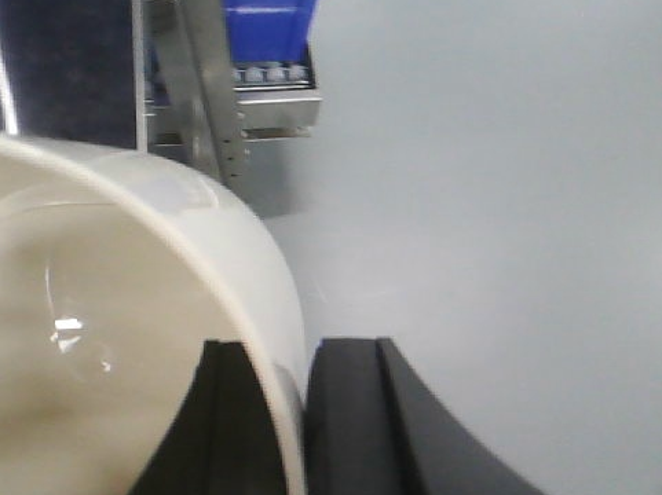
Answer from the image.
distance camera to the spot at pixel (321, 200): 1.323 m
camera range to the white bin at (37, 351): 0.174 m
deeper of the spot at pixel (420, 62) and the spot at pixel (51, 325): the spot at pixel (420, 62)
